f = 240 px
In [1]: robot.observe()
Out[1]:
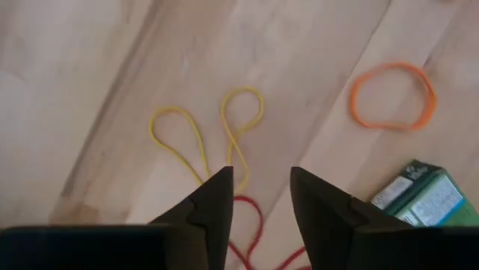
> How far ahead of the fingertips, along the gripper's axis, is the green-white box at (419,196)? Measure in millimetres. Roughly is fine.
44 mm
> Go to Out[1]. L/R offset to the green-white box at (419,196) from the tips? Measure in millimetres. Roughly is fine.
right by 111 mm
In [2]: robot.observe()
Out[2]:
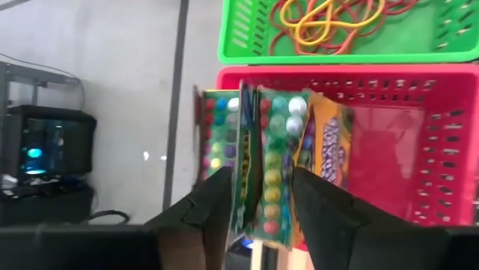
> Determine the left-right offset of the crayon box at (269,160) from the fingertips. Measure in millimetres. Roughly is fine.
right by 3 mm
